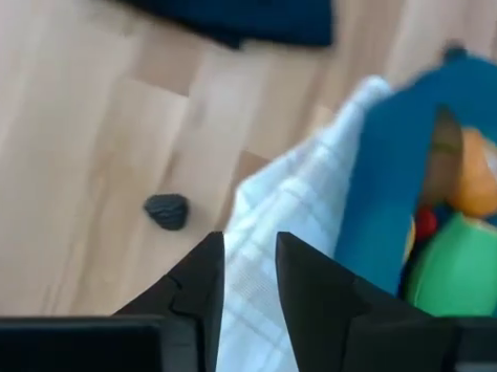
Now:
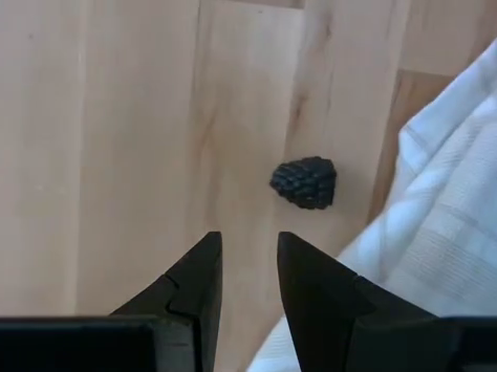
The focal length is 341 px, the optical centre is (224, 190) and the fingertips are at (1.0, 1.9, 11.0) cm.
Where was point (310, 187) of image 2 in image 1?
[170, 214]
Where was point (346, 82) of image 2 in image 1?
[207, 149]
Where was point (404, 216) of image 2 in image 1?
[230, 243]
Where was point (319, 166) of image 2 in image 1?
[177, 199]
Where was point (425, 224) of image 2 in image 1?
[241, 250]
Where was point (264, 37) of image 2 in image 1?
[159, 108]
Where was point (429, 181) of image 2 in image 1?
[247, 223]
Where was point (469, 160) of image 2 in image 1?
[270, 214]
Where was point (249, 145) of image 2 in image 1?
[133, 177]
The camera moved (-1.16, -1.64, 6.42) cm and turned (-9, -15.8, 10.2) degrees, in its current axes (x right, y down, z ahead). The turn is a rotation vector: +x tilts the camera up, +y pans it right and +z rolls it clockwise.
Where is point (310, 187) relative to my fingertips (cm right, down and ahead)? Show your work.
In image 1: (170, 214)
Lens distortion: small
Corrected for the turn = (170, 214) rotated by (9, 15.8, -10.2) degrees = (265, 161)
Parallax in x = 265 - 310 = -45 px
Pixels from centre = 265 - 224 = 41 px
Depth = (focal length × move right - pixels from centre × move ahead) / parallax = (341 × (-1.16) - 41 × 6.42) / (-45) = (-395.56 - 263.22) / (-45) = -658.78 / (-45) = 14.6 cm
Right of the camera = (x - centre x) × depth / focal length = (310 - 224) × 14.6 / 341 = 3.7 cm
Down from the camera = (y - centre y) × depth / focal length = (187 - 190) × 14.6 / 341 = -0.1 cm
Offset = (right, down, depth) - fingertips = (3.7, -0.1, 14.6) - (1.0, 1.9, 11.0) = (2.7, -2.0, 3.6) cm
Is that point where the fingertips would close? no
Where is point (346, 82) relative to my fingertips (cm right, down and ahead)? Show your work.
In image 1: (207, 149)
Lens distortion: small
Corrected for the turn = (207, 149) rotated by (9, 15.8, -10.2) degrees = (291, 87)
Parallax in x = 291 - 346 = -55 px
Pixels from centre = 291 - 224 = 67 px
Depth = (focal length × move right - pixels from centre × move ahead) / parallax = (341 × (-1.16) - 67 × 6.42) / (-55) = (-395.56 - 430.14) / (-55) = -825.7 / (-55) = 15.0 cm
Right of the camera = (x - centre x) × depth / focal length = (346 - 224) × 15.0 / 341 = 5.4 cm
Down from the camera = (y - centre y) × depth / focal length = (82 - 190) × 15.0 / 341 = -4.8 cm
Offset = (right, down, depth) - fingertips = (5.4, -4.8, 15.0) - (1.0, 1.9, 11.0) = (4.4, -6.7, 4.0) cm
Is that point where the fingertips would close? no
